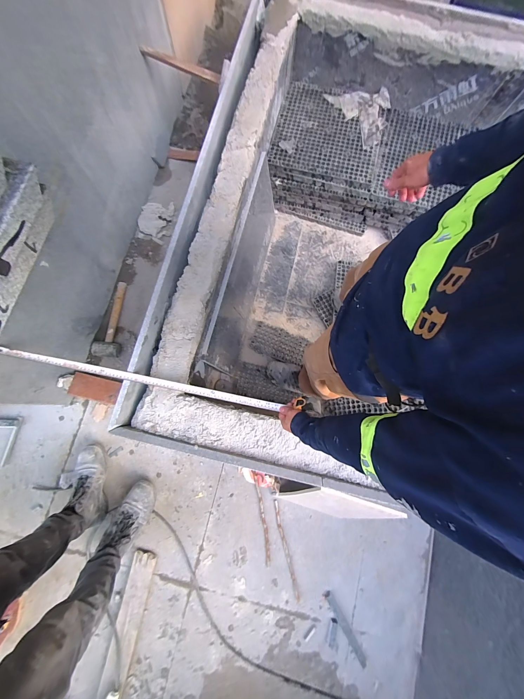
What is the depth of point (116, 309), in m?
1.085
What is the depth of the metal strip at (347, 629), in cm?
95.0
